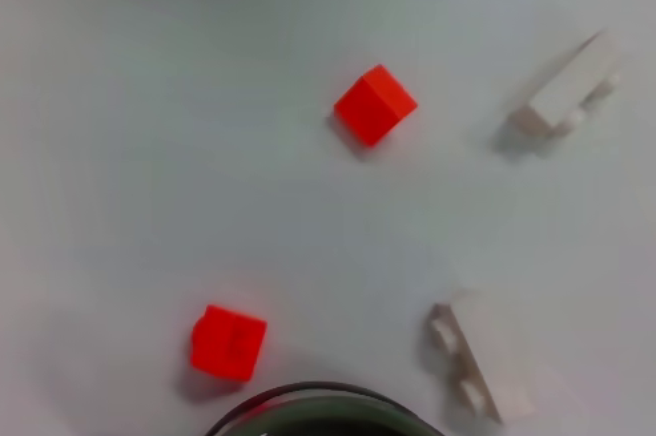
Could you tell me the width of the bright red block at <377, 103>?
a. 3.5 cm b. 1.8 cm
b.
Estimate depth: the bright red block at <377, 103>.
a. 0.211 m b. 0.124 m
a.
